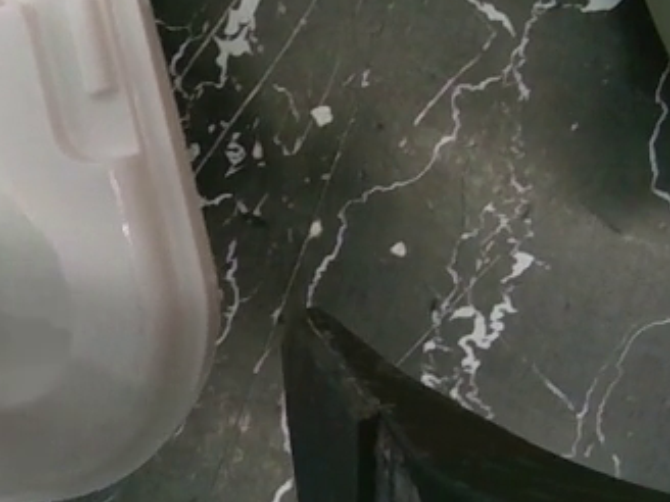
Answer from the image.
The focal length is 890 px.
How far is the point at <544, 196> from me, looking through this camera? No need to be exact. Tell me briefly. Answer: Roughly 29 centimetres.
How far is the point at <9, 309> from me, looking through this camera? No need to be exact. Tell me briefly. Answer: Roughly 13 centimetres.
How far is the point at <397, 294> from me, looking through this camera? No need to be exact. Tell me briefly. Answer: Roughly 29 centimetres.
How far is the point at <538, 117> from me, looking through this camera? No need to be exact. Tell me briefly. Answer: Roughly 28 centimetres.
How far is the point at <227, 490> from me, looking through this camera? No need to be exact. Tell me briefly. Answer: Roughly 30 centimetres.
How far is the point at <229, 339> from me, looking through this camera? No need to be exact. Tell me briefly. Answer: Roughly 29 centimetres.
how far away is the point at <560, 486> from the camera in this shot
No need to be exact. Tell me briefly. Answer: Its depth is about 8 centimetres.
